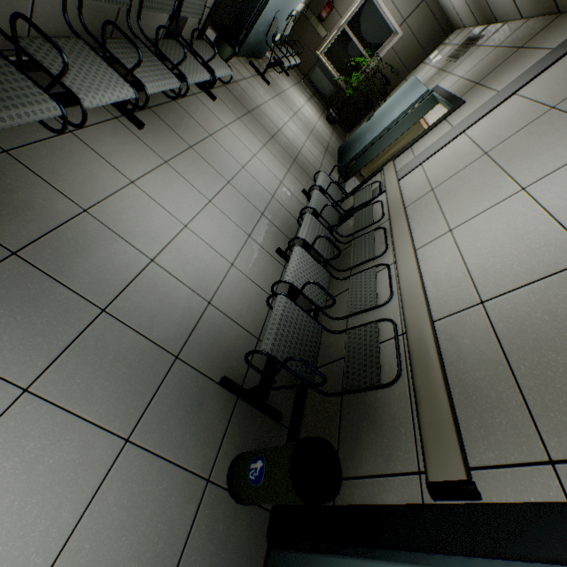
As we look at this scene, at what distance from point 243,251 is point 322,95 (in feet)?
25.0

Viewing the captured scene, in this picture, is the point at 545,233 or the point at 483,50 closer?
the point at 545,233

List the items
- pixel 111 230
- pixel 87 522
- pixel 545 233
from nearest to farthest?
pixel 87 522 < pixel 545 233 < pixel 111 230

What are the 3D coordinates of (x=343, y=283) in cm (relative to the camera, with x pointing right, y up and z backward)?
(62, 0, -292)

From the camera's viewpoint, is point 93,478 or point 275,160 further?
point 275,160

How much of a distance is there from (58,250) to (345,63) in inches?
357

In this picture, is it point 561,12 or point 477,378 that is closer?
point 477,378

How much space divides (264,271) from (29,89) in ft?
6.38

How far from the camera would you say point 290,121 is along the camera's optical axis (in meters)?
5.60

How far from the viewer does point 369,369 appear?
1.76 m

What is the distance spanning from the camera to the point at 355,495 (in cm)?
143

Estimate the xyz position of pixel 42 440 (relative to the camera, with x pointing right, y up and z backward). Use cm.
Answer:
(-103, -67, -121)

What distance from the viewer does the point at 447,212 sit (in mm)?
2371

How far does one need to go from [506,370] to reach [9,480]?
2109 mm

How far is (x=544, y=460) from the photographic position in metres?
1.01

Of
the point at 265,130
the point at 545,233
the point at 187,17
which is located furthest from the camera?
the point at 265,130

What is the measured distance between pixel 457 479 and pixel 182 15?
4293mm

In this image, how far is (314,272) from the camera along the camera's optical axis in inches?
98.0

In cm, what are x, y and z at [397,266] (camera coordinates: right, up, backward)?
(93, 14, -233)

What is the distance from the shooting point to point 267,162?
4.01 meters

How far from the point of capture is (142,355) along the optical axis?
1.65 m

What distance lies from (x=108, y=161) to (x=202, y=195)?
79cm

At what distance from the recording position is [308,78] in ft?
26.2
